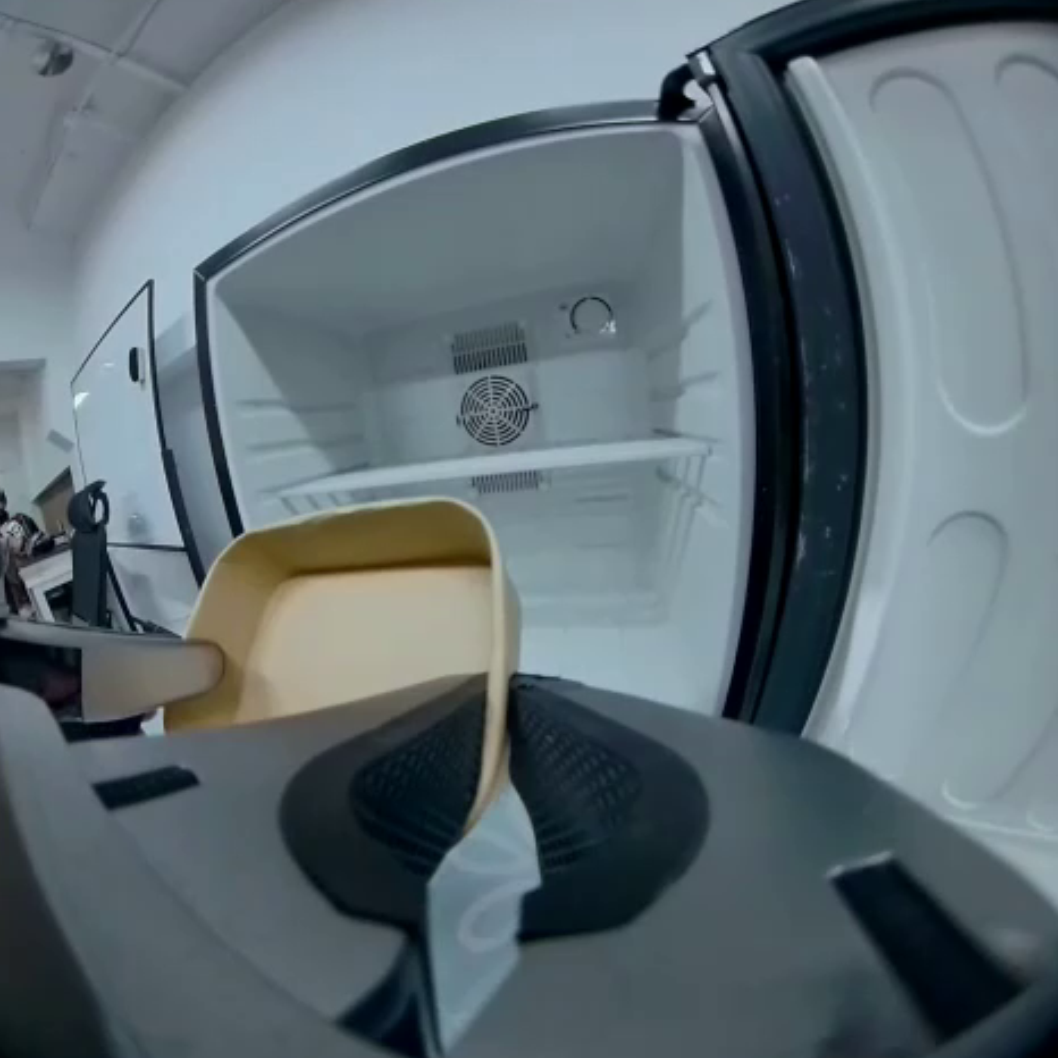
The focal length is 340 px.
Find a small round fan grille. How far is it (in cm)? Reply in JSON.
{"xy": [496, 407], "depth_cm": 38.7}
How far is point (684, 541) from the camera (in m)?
0.27
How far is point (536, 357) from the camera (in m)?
0.37
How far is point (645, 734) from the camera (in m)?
0.07
